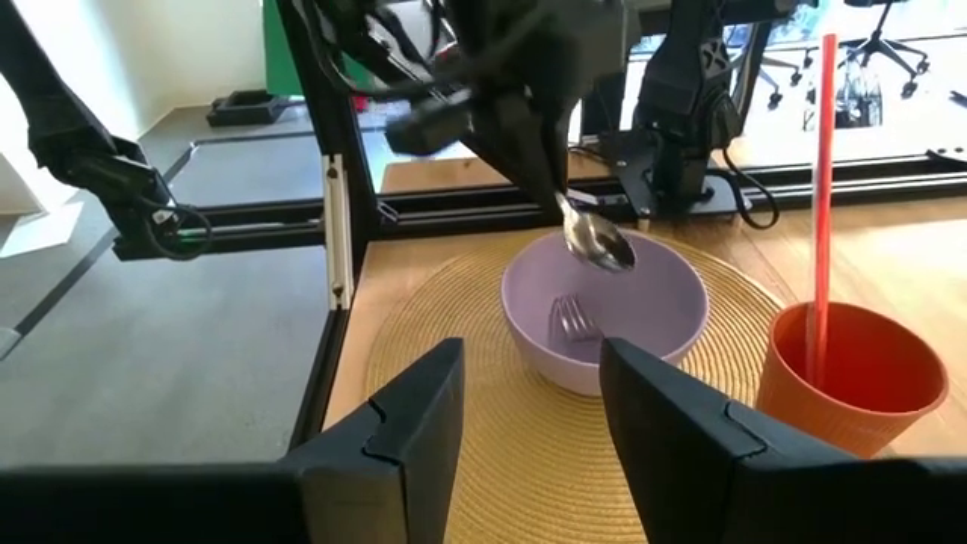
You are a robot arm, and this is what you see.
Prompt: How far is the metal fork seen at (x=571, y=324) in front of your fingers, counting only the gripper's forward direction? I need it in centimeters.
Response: 28.3 centimeters

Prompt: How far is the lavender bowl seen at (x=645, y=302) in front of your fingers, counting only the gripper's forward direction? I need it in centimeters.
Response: 27.1 centimeters

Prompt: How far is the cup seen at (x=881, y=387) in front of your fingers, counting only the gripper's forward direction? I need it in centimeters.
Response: 14.1 centimeters

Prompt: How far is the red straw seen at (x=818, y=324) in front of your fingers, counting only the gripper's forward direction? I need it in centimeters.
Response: 16.4 centimeters

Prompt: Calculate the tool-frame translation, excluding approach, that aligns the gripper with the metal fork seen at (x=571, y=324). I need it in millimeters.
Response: Right 56 millimeters / down 134 millimeters

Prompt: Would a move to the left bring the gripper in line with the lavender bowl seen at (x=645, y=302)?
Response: No

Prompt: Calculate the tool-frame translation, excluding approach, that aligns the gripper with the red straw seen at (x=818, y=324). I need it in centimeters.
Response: Right 18.3 centimeters / down 7.4 centimeters

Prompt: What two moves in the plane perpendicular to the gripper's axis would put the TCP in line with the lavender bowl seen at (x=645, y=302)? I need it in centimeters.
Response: Right 11.4 centimeters / down 10.8 centimeters

